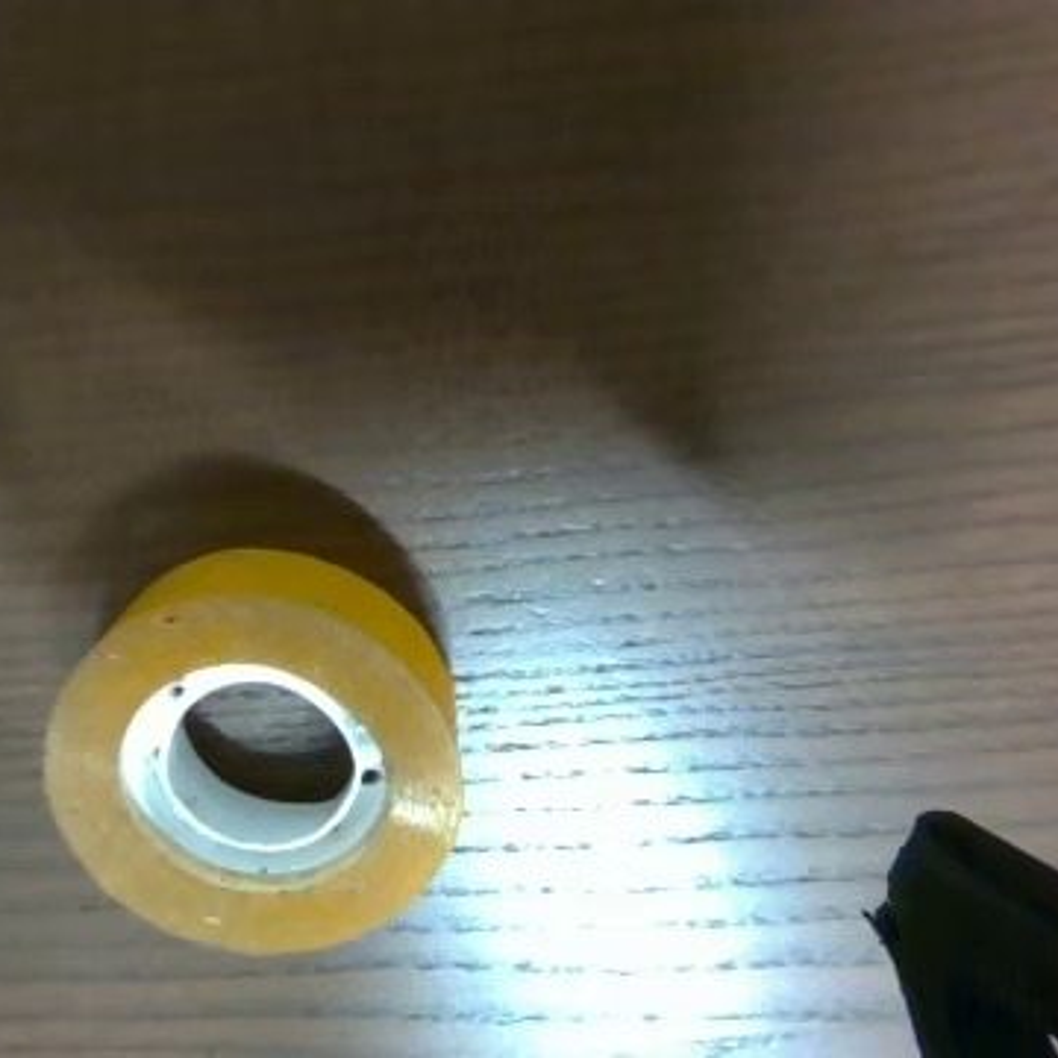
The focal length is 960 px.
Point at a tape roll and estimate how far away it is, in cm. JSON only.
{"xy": [263, 877], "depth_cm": 13.2}
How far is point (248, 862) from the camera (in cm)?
13.2
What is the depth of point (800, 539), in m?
0.136
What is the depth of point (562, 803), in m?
0.148
